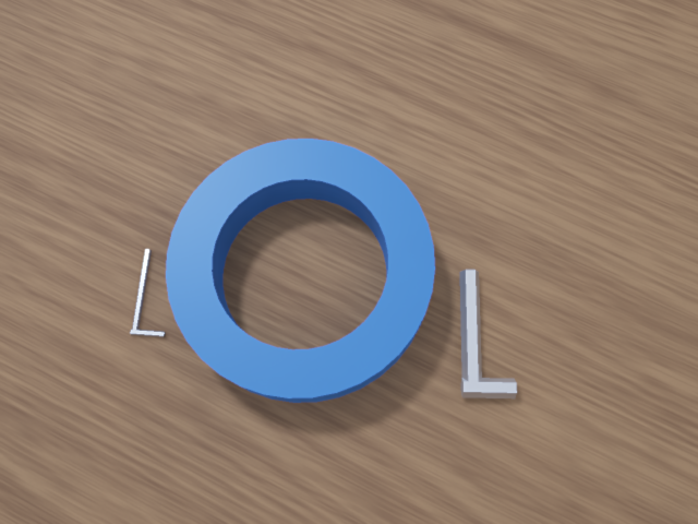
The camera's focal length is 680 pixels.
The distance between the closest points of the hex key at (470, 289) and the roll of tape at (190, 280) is 0.013 m.
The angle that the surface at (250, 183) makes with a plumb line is 90°.
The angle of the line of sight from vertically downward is 16°.
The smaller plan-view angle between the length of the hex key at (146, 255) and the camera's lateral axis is 86°.
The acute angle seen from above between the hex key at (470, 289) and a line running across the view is 89°.
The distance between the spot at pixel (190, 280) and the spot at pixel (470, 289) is 0.123 m.
